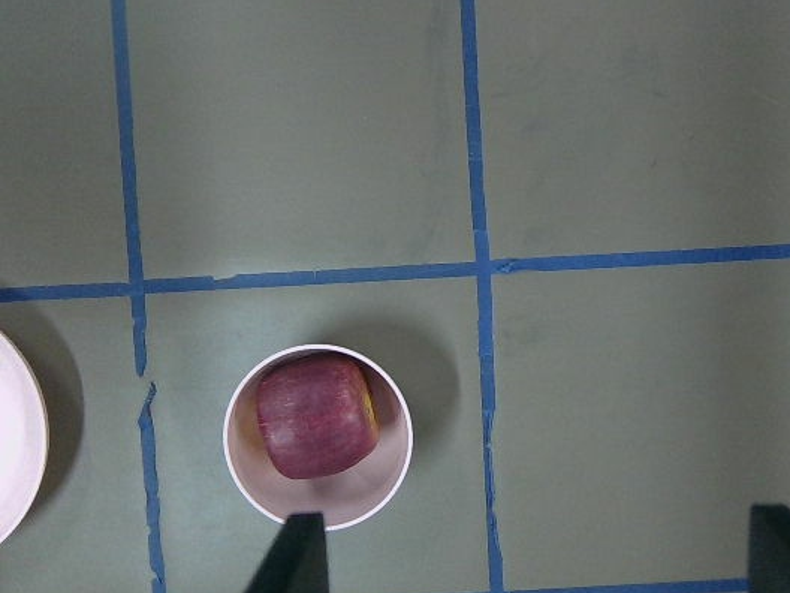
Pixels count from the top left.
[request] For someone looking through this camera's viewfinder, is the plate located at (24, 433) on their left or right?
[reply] left
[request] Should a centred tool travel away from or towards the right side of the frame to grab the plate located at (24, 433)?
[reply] away from
